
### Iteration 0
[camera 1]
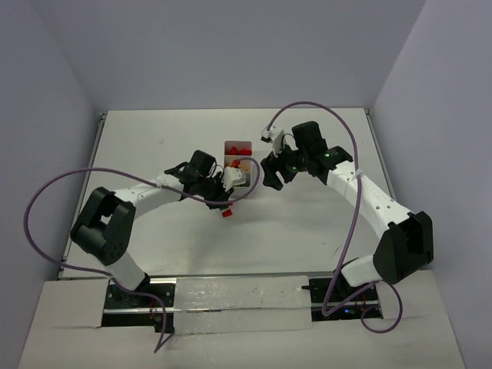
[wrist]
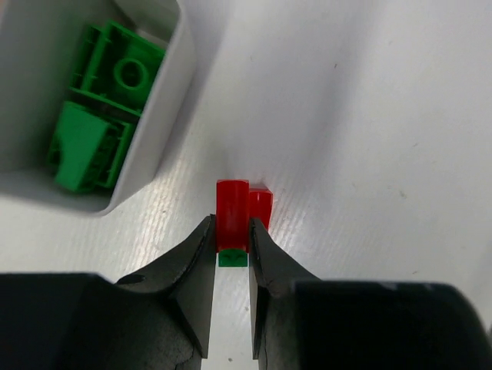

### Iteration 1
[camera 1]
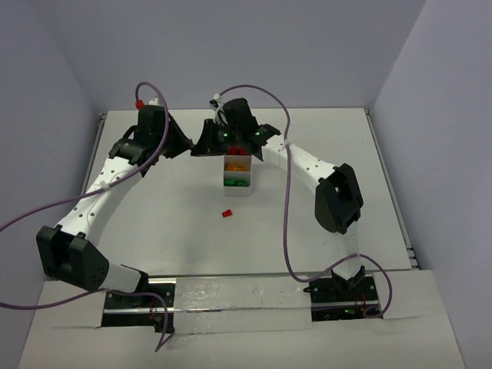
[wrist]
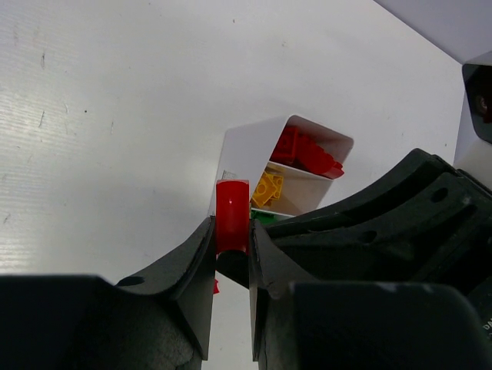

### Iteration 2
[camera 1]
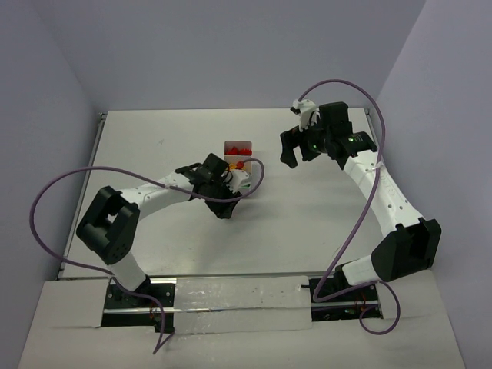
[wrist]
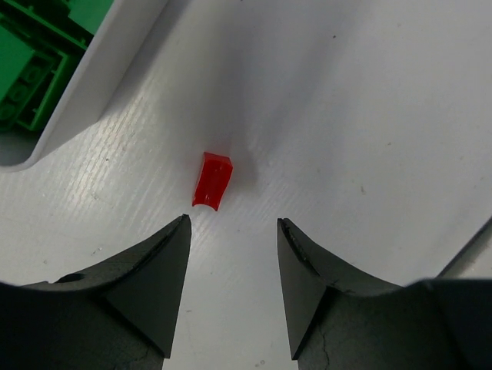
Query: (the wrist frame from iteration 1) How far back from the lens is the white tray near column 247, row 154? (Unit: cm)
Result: 33.4 cm
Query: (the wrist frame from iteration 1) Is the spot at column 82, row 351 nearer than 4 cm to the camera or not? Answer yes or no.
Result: yes
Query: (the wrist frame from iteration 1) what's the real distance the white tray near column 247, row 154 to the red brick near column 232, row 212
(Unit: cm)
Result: 19.8 cm
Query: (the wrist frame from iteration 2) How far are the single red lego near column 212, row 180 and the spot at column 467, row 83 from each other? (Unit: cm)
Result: 16.9 cm
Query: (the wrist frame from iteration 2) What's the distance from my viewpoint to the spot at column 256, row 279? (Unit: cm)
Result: 21.6 cm
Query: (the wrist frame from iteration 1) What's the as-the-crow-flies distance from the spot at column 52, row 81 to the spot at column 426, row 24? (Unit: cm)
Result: 62.8 cm
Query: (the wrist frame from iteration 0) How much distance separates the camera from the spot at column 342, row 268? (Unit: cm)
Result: 21.1 cm
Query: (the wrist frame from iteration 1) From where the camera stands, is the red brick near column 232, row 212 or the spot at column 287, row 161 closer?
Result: the red brick near column 232, row 212
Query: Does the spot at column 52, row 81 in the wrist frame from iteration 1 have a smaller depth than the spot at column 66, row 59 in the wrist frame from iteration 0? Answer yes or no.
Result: no
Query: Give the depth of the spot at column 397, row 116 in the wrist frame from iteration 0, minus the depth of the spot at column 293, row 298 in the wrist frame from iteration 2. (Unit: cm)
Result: 9.8 cm
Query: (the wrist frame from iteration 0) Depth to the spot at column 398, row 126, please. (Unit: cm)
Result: 19.8 cm
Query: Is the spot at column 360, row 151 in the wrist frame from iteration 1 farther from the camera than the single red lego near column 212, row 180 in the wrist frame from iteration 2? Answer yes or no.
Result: yes
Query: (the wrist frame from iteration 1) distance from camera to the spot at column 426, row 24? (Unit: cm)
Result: 56.1 cm
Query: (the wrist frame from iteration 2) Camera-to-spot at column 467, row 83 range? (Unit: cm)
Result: 18.6 cm
